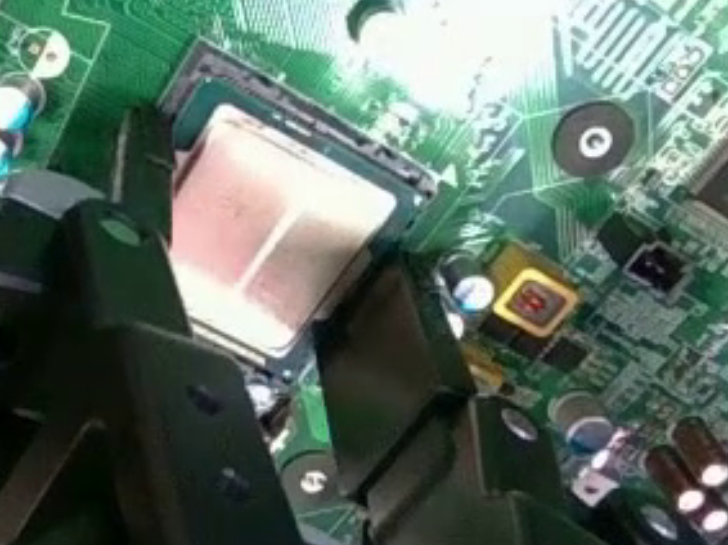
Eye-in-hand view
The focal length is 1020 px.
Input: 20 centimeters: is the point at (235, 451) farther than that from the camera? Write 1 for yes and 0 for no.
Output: 0
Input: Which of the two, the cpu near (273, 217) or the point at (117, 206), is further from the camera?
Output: cpu near (273, 217)
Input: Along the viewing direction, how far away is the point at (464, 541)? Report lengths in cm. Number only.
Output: 10.7
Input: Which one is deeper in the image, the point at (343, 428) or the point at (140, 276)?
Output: point at (343, 428)
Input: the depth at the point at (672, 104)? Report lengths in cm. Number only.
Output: 15.9
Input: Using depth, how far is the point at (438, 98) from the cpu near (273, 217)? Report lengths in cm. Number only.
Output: 2.9
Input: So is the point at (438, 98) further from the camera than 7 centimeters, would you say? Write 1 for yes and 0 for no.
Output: 1
